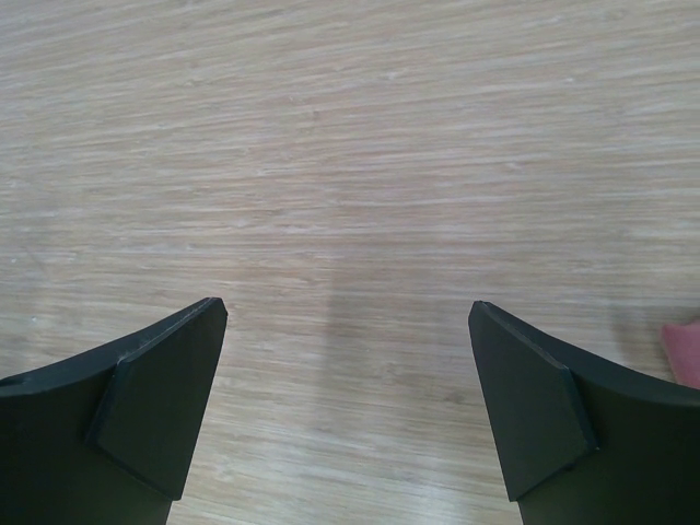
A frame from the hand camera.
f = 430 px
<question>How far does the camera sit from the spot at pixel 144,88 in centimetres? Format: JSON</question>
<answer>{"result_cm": 34}</answer>
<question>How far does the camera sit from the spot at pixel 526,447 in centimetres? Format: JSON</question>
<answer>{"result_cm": 10}</answer>
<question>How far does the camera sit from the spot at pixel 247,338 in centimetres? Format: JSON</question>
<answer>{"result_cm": 26}</answer>
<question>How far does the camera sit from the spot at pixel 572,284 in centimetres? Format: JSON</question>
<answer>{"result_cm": 21}</answer>
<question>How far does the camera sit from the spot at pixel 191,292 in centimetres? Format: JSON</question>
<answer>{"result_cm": 28}</answer>
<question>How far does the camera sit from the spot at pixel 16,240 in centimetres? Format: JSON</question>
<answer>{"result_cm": 34}</answer>
